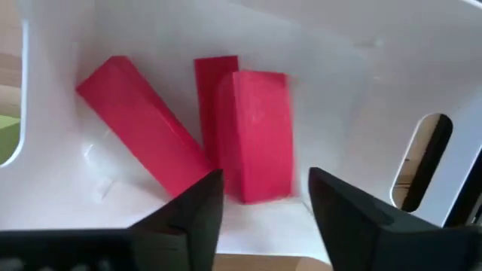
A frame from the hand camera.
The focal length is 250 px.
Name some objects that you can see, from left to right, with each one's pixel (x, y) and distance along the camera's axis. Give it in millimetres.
- red rectangular block: [117, 92], 130 mm
- red rectangular block: [210, 71], 147 mm
- red rectangular block: [253, 108], 133 mm
- white plastic bin: [365, 73], 173 mm

